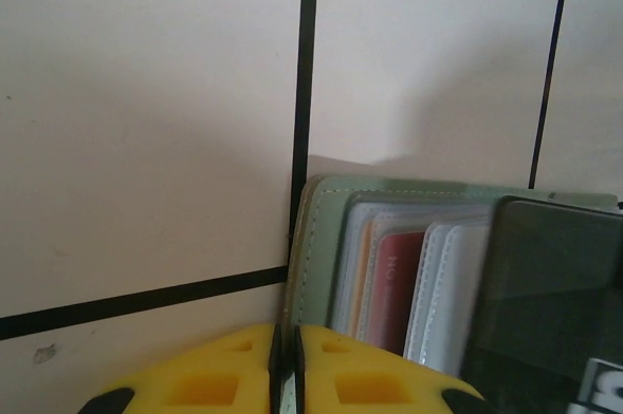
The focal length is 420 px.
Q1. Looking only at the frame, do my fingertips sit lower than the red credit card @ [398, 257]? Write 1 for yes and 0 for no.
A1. 1

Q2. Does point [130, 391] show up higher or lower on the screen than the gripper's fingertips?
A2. Lower

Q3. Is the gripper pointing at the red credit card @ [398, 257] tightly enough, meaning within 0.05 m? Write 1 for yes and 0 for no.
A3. 1

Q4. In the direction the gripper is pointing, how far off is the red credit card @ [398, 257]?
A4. Approximately 0.014 m

